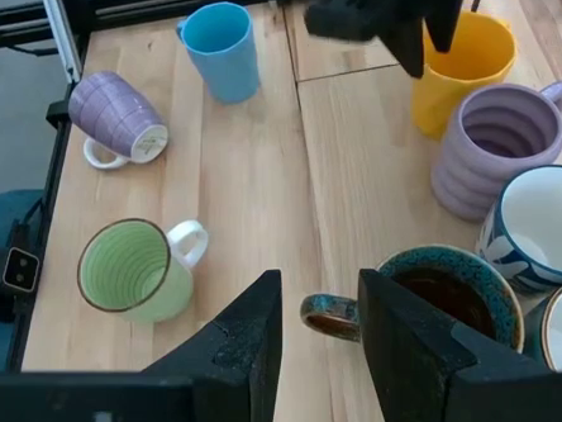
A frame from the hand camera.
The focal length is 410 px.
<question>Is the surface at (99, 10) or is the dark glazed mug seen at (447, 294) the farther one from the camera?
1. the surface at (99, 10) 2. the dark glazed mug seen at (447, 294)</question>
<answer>1. the surface at (99, 10)</answer>
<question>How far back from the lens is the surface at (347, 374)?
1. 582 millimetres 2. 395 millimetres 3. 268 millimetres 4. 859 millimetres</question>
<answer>2. 395 millimetres</answer>
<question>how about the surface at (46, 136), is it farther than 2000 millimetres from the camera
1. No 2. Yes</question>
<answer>1. No</answer>
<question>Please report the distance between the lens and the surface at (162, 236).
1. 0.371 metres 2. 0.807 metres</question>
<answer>1. 0.371 metres</answer>
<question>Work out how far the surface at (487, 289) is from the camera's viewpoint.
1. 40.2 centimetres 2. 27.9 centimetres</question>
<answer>2. 27.9 centimetres</answer>
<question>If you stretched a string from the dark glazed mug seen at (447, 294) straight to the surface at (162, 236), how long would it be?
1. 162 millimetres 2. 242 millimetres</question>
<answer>2. 242 millimetres</answer>
